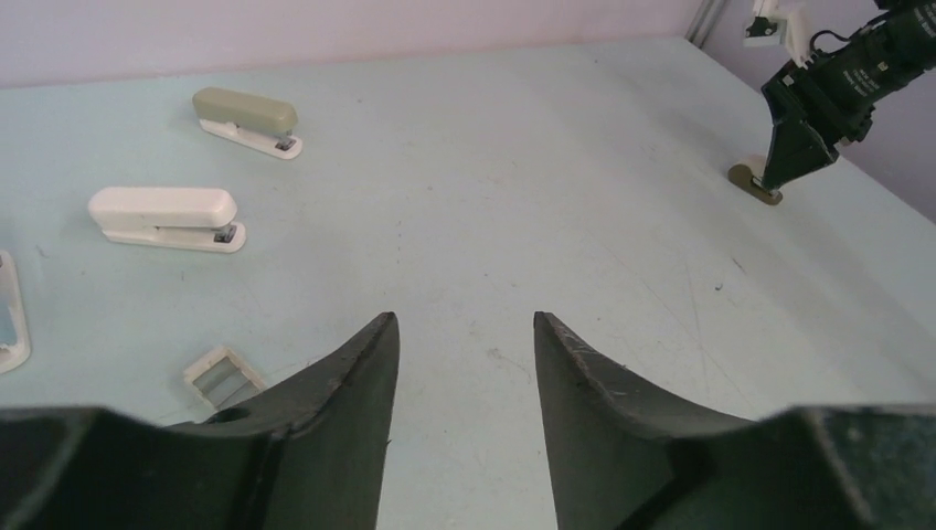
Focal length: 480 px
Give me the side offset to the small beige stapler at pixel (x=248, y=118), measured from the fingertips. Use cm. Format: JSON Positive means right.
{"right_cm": -20.6}
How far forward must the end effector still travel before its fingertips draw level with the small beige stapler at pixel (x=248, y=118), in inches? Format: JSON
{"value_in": 12.2}
